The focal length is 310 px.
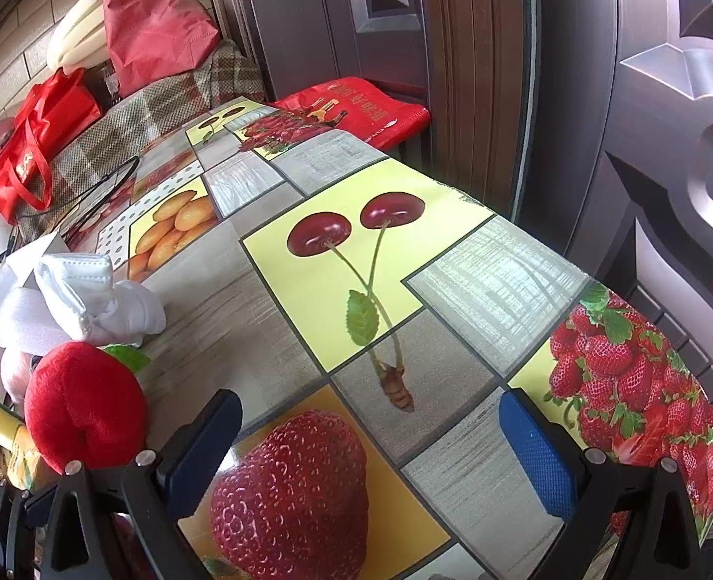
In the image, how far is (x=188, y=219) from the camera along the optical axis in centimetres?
23.1

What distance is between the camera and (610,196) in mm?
273

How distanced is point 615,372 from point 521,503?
0.068 meters

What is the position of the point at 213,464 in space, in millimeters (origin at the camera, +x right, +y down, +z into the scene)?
(-47, 55, 80)

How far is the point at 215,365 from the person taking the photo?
0.139 metres

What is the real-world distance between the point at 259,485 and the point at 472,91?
35.3cm

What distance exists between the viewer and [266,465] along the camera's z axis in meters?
0.105

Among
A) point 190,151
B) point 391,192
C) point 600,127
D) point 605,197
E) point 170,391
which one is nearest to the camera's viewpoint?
point 170,391

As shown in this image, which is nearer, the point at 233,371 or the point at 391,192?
the point at 233,371

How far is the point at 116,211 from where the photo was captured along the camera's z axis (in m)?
0.297

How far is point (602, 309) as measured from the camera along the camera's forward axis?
0.357 ft

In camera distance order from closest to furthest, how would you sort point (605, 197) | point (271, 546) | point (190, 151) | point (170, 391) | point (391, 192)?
1. point (271, 546)
2. point (170, 391)
3. point (391, 192)
4. point (605, 197)
5. point (190, 151)

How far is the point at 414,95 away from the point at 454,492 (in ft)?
1.994

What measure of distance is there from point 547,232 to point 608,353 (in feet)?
1.207

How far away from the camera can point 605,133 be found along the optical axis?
0.230m

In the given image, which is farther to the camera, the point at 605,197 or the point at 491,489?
the point at 605,197

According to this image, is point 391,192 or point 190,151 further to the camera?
point 190,151

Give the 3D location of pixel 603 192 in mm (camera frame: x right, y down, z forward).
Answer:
(308, -127, 278)

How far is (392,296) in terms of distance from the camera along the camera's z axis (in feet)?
0.470

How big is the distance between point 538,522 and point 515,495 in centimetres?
1.6

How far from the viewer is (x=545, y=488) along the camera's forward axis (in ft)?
0.197

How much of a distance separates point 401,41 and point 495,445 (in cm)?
61.0

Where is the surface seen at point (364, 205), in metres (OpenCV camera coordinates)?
(0.005, -0.054, 0.190)
